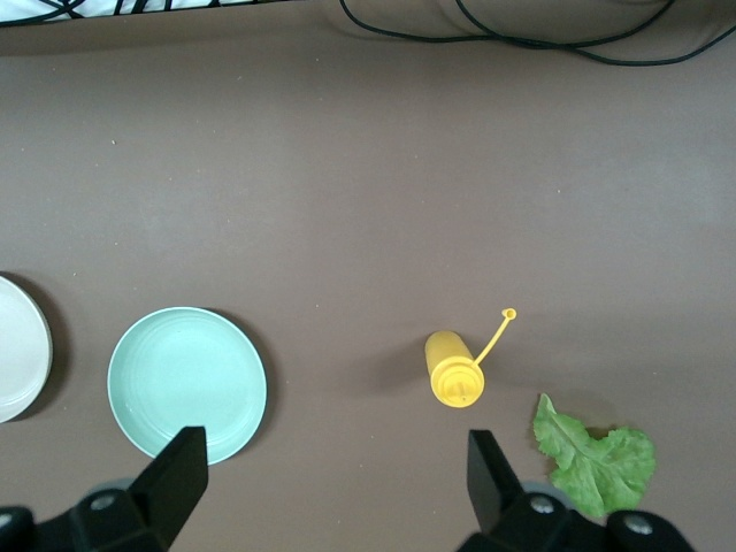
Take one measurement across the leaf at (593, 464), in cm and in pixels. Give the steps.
Real span ≈ 13.7 cm
Opposite edges: (538, 443), (645, 485)
Apparent span = √((645 − 538)² + (485 − 443)²) = 115 px
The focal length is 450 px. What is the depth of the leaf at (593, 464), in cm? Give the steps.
Distance = focal length × real span ÷ apparent span = 450 × 13.7 ÷ 115 = 53.6 cm
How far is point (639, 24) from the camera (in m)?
0.502
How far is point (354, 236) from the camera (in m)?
0.538
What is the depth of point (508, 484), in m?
0.115
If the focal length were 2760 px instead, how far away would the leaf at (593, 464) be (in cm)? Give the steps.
Distance = focal length × real span ÷ apparent span = 2760 × 13.7 ÷ 115 = 328.8 cm
